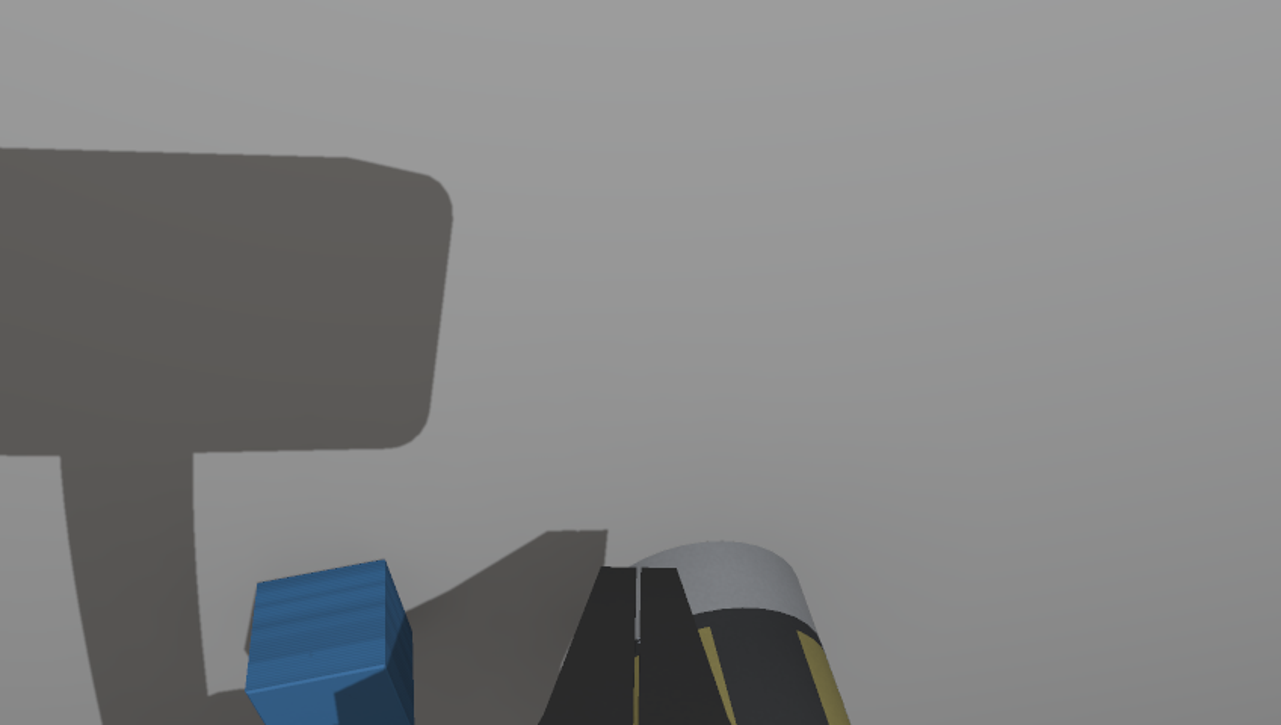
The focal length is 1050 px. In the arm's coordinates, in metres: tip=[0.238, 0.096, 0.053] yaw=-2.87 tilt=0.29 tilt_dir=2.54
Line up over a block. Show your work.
Block: pixel (331, 650)
Where the gripper would land: (609, 451)
Error right in the image ≈ -0.047 m
Error up in the image ≈ -0.020 m
Image right, in the arm's axes = (cos(yaw), sin(yaw)) = (cos(-2.87), sin(-2.87)) = (-0.963, -0.268)
Image up, in the arm's axes = (-sin(yaw), cos(yaw)) = (0.268, -0.963)
Move = error right × image right + error up × image up = -0.047 × (-0.963, -0.268) + (-0.020) × (0.268, -0.963) = (0.040, 0.032) m
New position = tip + move = (0.238, 0.096) + (0.040, 0.032) = (0.278, 0.128) m
Length of the move = √(0.040² + 0.032²) = 0.051 m
Lined up before the move (within 0.02 m)? 0.051 ≥ 0.02, so no
